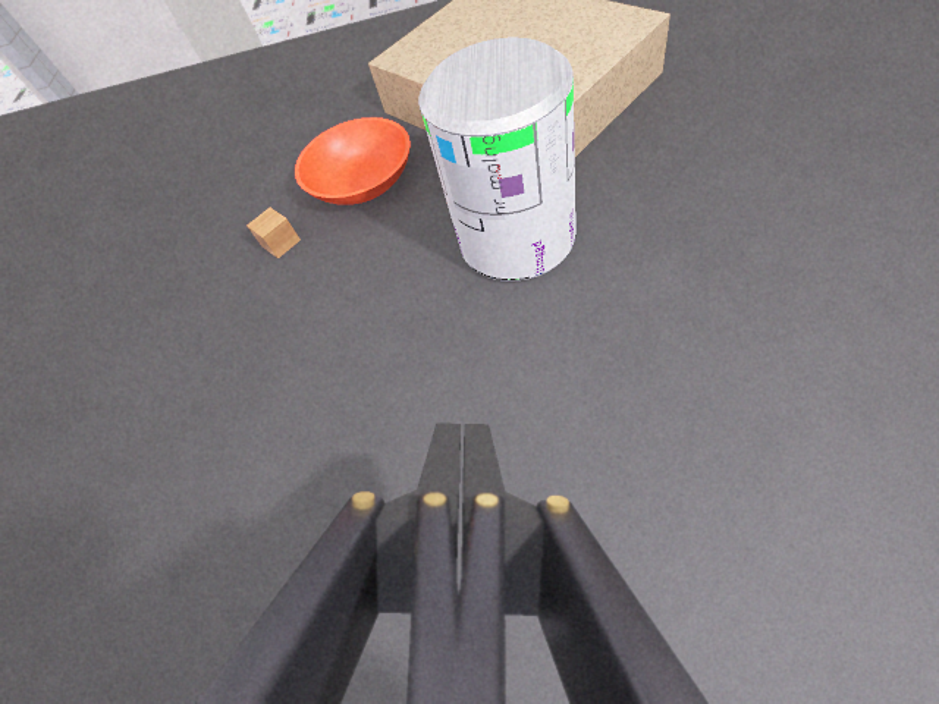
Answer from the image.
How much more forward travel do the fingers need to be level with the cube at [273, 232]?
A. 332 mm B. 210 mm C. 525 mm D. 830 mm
B. 210 mm
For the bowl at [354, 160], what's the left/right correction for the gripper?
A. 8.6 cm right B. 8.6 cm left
B. 8.6 cm left
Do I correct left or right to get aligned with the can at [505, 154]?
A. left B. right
B. right
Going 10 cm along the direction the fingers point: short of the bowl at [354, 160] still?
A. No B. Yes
B. Yes
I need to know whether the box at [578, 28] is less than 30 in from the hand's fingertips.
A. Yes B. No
A. Yes
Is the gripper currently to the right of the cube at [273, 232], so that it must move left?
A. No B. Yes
B. Yes
